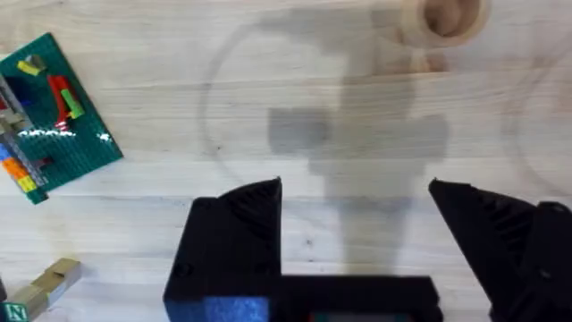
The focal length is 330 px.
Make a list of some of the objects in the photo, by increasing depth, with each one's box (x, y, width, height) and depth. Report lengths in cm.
- yellow lego brick: [17, 61, 24, 15]; 37.3 cm
- red lego piece: [47, 75, 22, 56]; 37.5 cm
- green lego brick: [61, 89, 23, 30]; 38.6 cm
- orange lego brick: [11, 165, 18, 15]; 40.3 cm
- wooden block: [8, 284, 40, 36]; 40.8 cm
- green lego baseplate: [0, 33, 122, 171]; 41.0 cm
- yellow lego brick: [18, 175, 19, 17]; 41.8 cm
- wooden block: [31, 258, 50, 47]; 45.5 cm

